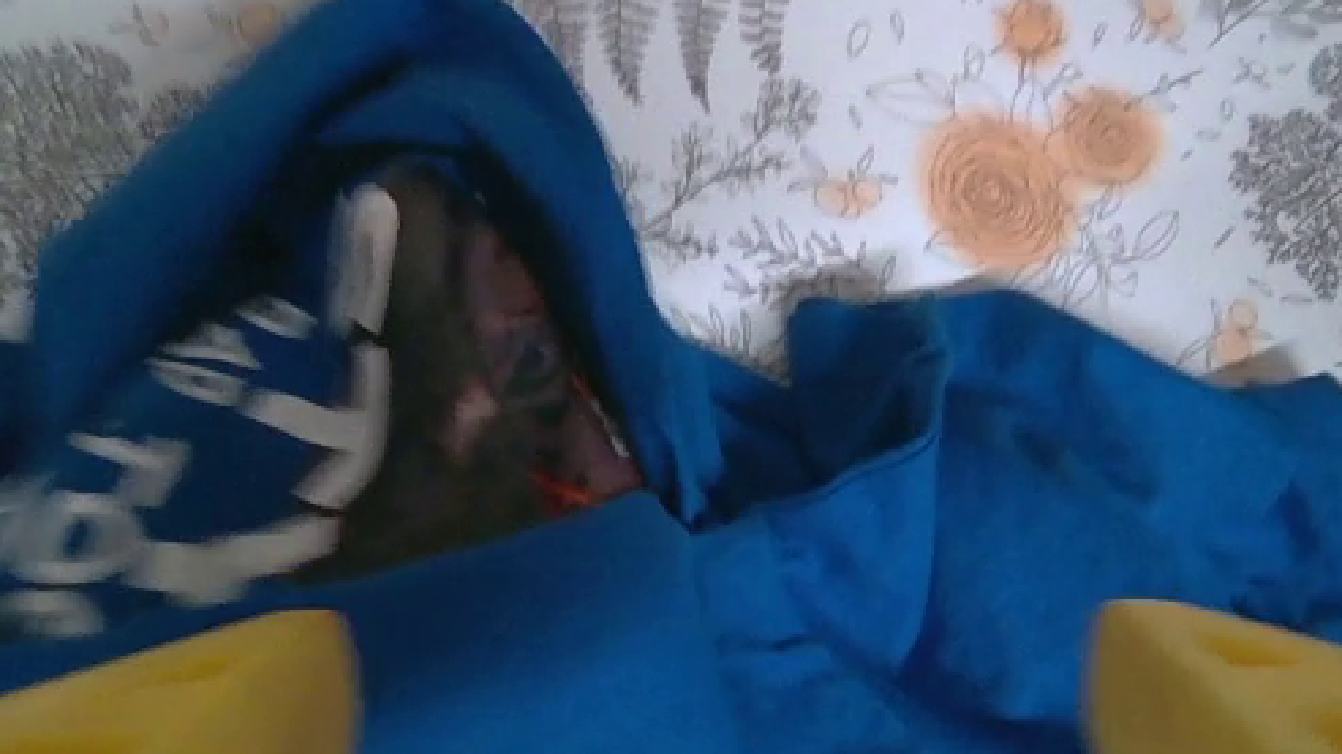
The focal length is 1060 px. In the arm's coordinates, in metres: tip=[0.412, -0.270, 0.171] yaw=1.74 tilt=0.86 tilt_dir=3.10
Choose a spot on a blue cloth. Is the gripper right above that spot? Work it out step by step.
Blue cloth: at (779, 684)
Where the gripper would land: (560, 681)
Error right in the image ≈ 0.039 m
Error up in the image ≈ -0.001 m
Image right, in the arm's axes = (cos(yaw), sin(yaw)) = (cos(1.74), sin(1.74)) = (-0.168, 0.986)
Image up, in the arm's axes = (-sin(yaw), cos(yaw)) = (-0.986, -0.168)
Move = error right * image right + error up * image up = 0.039 * (-0.168, 0.986) + (-0.001) * (-0.986, -0.168) = (-0.006, 0.039) m
New position = tip + move = (0.412, -0.270) + (-0.006, 0.039) = (0.406, -0.231) m
Distance to move = sqrt((-0.006)^2 + 0.039^2) = 0.039 m
Lined up (within 0.02 m)? 0.039 >= 0.02, so no
